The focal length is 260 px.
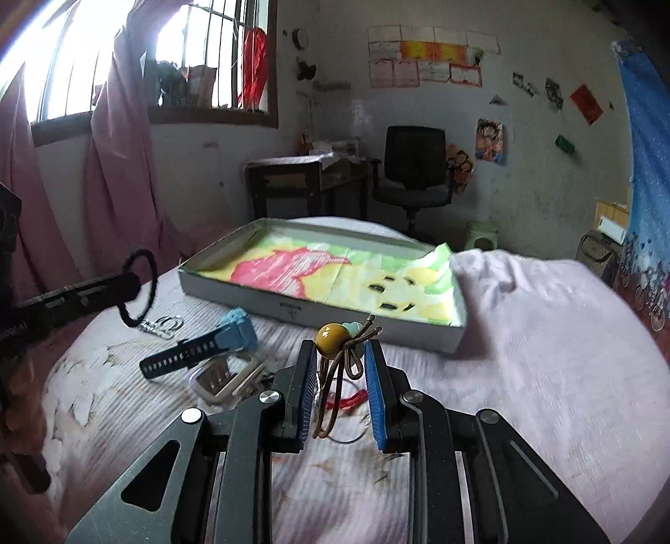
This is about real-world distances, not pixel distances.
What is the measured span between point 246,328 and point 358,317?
0.106 meters

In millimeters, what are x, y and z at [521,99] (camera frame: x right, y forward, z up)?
(1545, 1299, 1527)

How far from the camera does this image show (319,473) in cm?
13.2

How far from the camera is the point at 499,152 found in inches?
63.42

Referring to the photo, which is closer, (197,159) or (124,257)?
(124,257)

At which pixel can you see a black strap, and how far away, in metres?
(210, 345), 0.184 metres

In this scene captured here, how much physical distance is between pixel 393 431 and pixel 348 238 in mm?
430

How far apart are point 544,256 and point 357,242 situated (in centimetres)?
232.5

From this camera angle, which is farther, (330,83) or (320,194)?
(330,83)

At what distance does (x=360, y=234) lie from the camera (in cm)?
47.4

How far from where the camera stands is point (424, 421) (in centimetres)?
6.5

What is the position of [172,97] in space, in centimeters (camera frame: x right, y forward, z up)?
(-65.5, 66.5, 73.8)

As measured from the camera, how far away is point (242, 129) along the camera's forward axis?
1.055 meters

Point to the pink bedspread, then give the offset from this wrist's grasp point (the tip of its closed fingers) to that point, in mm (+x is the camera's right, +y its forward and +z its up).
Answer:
[545,356], offset (249, 95, -53)

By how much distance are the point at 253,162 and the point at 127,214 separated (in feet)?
2.305

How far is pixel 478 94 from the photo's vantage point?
144.5 centimetres

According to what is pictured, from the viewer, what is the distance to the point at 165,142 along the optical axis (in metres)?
0.667

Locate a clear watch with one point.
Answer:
(222, 377)

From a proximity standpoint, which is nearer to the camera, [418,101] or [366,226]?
[366,226]

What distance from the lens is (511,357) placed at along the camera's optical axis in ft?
0.780

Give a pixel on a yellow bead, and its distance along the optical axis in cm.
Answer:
(331, 335), 12.4 cm
